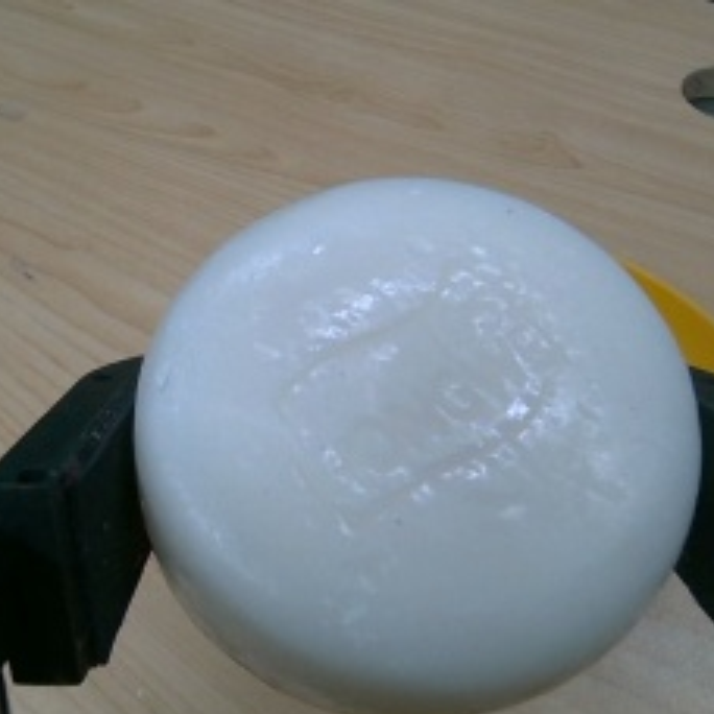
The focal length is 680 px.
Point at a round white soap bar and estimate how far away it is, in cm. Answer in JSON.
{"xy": [418, 433], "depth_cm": 7.2}
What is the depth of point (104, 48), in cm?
38.9
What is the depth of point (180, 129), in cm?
33.9
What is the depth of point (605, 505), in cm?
7.0
